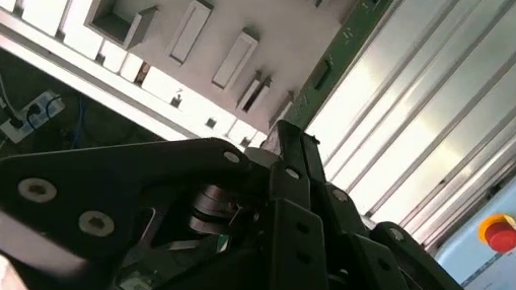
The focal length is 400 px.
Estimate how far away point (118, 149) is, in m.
0.095
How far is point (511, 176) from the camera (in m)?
0.394
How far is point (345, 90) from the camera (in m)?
0.379
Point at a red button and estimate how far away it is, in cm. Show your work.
Pixel: (503, 238)
Edges: (490, 226), (513, 249)
Apparent size = √((513 - 490)² + (249 - 226)²) = 33 px
Physical size ≈ 3.0 cm
Distance = focal length × physical size / apparent size = 400 × 3.0 / 33 = 36.4 cm
